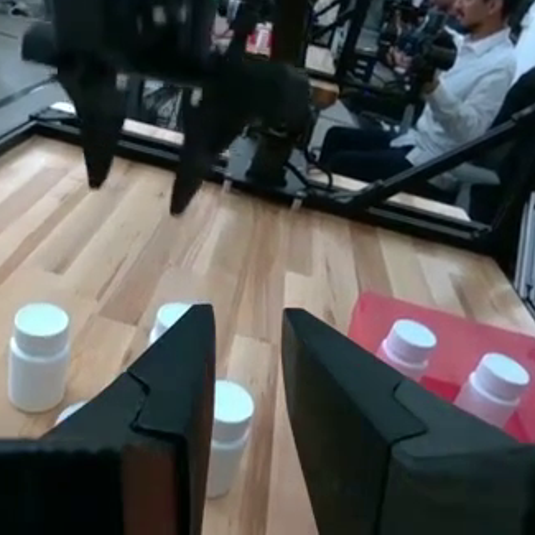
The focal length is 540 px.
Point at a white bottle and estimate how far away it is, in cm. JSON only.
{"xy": [40, 346], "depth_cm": 34.9}
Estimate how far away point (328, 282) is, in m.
0.629
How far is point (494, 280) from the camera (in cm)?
73.1
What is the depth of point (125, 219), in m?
0.656
